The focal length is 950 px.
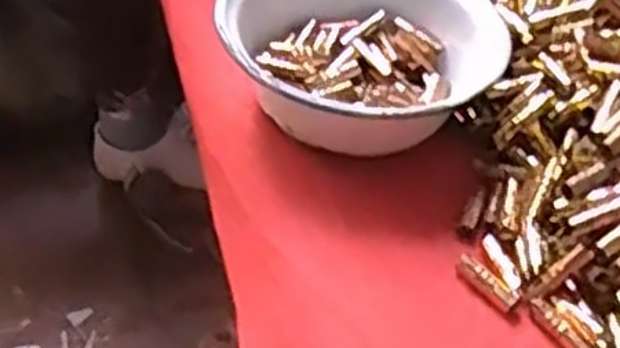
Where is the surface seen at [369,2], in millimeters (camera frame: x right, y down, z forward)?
(41, -117, 648)

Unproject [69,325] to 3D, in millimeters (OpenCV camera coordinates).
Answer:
(-266, 168, 1043)

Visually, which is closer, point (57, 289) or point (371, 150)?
point (371, 150)

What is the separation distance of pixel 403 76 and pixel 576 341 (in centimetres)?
21.8

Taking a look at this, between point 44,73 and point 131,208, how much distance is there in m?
0.232

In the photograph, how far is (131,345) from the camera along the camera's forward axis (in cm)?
105.1

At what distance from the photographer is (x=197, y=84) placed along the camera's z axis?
662 millimetres

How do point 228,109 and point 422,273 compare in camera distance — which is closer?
point 422,273

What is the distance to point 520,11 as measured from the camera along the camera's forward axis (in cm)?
64.8

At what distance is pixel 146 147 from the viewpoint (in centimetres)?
113.8

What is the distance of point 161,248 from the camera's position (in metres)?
1.121

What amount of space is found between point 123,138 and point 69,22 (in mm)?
184

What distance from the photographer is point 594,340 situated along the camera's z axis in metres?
0.488

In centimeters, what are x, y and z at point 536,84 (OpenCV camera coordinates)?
(14.3, -5.6, 60.2)

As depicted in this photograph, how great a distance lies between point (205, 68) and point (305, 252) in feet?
0.632

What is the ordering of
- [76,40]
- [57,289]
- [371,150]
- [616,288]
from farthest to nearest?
[76,40], [57,289], [371,150], [616,288]

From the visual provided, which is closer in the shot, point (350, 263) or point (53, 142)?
point (350, 263)

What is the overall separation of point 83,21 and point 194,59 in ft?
1.897

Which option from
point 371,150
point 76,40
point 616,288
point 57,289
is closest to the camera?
point 616,288

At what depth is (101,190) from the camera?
3.972 ft

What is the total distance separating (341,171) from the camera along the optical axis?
584 millimetres

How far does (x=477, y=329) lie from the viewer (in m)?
0.493

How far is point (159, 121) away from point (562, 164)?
2.170ft
